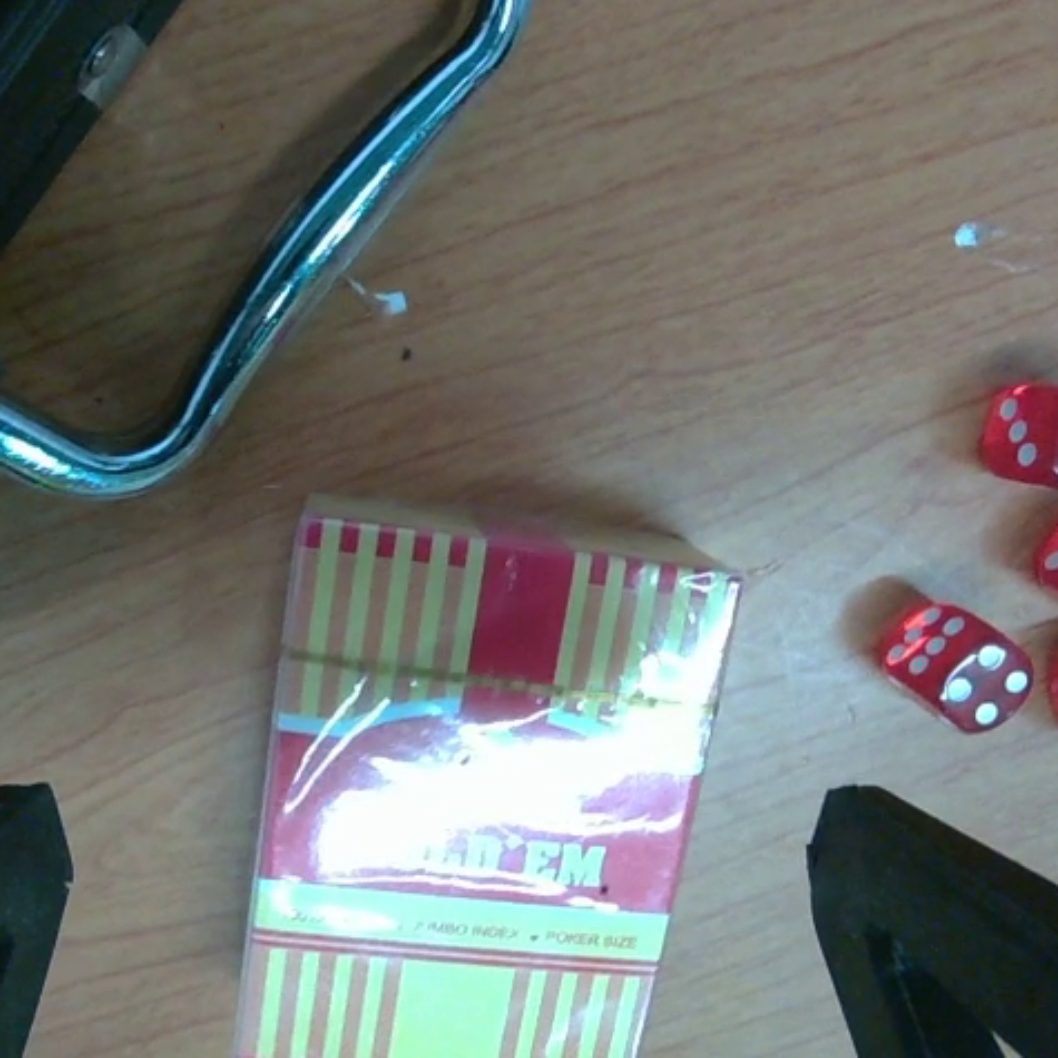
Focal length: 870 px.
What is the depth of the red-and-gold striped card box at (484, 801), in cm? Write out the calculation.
Real size: about 6.3 cm
Edge pixels: (271, 776), (686, 826)
Apparent size = sqrt((686 - 271)^2 + (826 - 776)^2) = 418 px
Depth = focal length * real size / apparent size = 870 * 6.3 / 418 = 13.1 cm
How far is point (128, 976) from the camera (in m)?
0.153
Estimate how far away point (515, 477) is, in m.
0.142
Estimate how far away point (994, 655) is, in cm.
13.7
